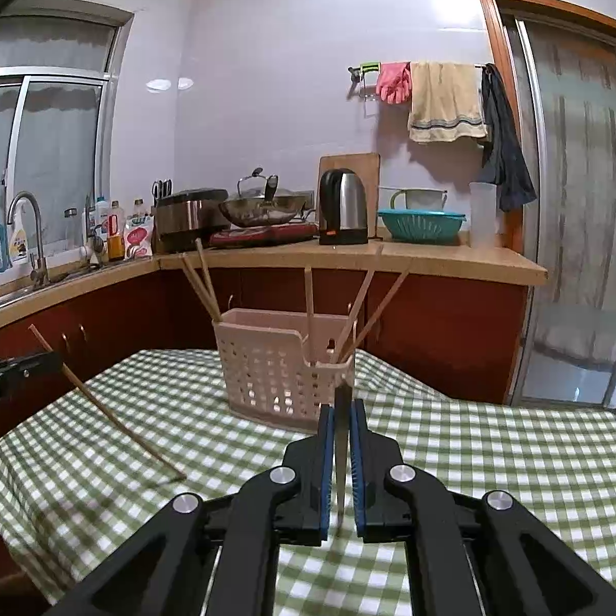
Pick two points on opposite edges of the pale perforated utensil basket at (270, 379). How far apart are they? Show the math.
Real size ≈ 15.4 cm
Opposite edges: (278, 424), (286, 312)
Apparent size = √((286 − 278)² + (424 − 312)²) = 112 px
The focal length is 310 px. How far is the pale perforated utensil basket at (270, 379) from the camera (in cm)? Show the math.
Depth = focal length × real size / apparent size = 310 × 15.4 / 112 = 42.6 cm
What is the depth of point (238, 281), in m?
0.848
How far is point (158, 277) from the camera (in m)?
0.947
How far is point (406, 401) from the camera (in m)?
0.472
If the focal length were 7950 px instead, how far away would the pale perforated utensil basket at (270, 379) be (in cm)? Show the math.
Depth = focal length × real size / apparent size = 7950 × 15.4 / 112 = 1093.1 cm
